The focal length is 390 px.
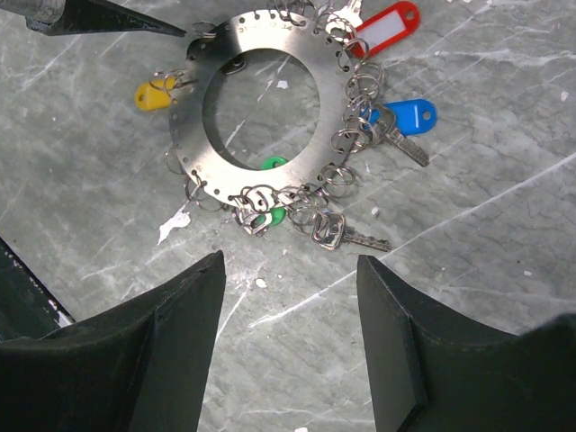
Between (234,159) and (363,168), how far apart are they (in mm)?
95

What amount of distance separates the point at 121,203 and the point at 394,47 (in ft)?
0.782

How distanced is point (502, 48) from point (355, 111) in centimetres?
9.7

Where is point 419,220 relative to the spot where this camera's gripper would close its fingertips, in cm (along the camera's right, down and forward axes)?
(8.3, -1.5, 9.8)

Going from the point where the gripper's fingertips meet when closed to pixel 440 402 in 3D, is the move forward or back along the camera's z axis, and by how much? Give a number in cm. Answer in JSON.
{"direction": "back", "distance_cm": 9.1}

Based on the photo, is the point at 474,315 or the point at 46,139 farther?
the point at 46,139

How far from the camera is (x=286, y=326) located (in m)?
0.274

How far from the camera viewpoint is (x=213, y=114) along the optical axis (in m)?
0.296

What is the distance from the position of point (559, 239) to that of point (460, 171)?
0.069m

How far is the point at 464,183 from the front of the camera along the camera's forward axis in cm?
23.9

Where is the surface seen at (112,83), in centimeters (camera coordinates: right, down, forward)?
(-14.4, -10.9, 32.6)

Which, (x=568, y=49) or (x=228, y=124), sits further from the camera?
(x=228, y=124)

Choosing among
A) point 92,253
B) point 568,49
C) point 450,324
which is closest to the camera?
point 450,324

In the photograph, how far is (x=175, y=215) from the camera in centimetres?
30.4

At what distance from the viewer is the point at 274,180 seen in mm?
272

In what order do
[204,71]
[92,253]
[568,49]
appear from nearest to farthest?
[568,49] → [204,71] → [92,253]

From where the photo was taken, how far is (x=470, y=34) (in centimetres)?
24.0

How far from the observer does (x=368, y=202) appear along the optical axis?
0.845 ft

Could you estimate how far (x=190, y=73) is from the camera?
290 mm

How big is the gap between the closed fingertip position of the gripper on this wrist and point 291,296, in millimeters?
130

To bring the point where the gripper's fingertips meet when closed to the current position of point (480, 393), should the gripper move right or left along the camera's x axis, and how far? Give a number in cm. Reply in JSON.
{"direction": "right", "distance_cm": 2.4}

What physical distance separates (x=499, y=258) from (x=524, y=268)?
0.015m

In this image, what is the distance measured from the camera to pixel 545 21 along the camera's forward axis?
226mm

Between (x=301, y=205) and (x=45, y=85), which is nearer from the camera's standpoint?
(x=301, y=205)

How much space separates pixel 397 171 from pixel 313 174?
5.6 cm

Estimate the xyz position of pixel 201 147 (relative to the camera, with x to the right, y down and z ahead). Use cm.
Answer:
(-6.3, -5.0, 28.7)

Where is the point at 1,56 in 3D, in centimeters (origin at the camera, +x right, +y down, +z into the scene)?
(-26.2, -14.6, 36.6)
